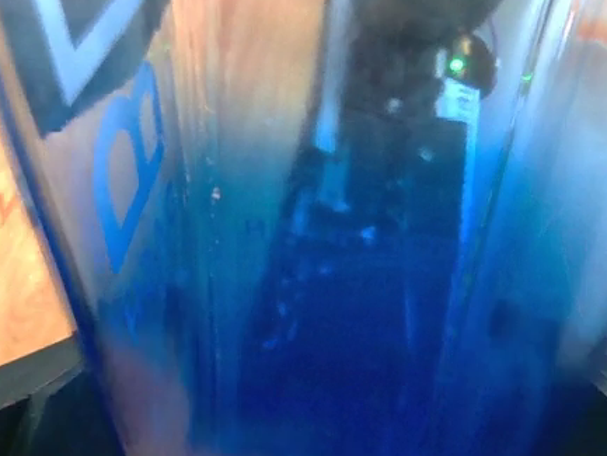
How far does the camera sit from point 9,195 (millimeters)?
417 millimeters
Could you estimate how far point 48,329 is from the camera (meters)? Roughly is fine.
0.39 meters
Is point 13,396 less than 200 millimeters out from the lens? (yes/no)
yes
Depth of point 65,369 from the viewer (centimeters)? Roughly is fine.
10 centimeters
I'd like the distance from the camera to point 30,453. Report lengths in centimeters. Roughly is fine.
8 centimeters
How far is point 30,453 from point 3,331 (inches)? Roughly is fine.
13 inches
